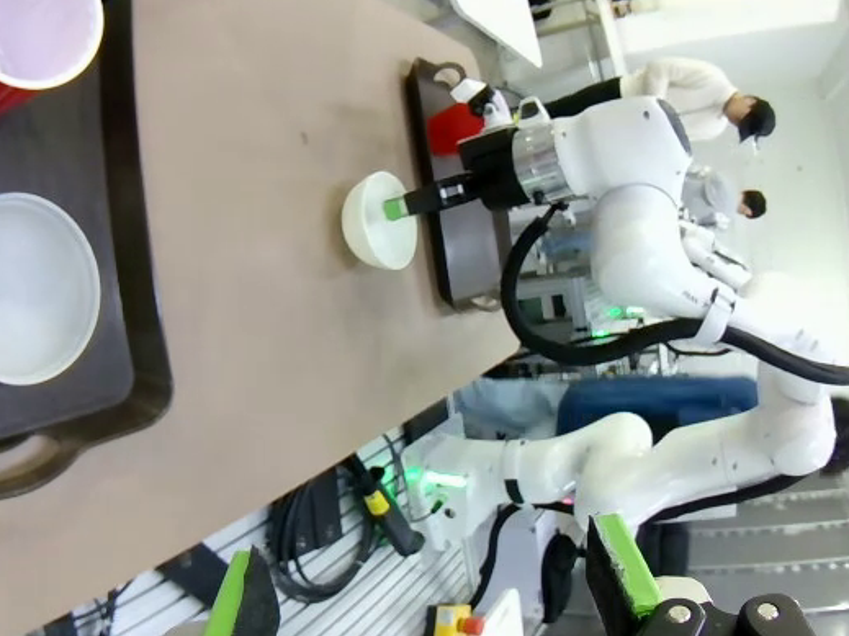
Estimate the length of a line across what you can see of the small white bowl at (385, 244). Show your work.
True span ~ 11.0 cm
Opposite edges: (379, 172), (379, 267)
Span in the image = 267 - 172 = 95 px
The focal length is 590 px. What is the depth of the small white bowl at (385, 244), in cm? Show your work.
Distance = focal length * true span / span in the image = 590 * 11.0 / 95 = 68.3 cm
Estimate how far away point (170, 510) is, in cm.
43.8
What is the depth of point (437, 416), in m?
1.106
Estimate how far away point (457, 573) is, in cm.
113.5
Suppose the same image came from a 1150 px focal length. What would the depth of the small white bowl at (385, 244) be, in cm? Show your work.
Distance = focal length * true span / span in the image = 1150 * 11.0 / 95 = 133.2 cm
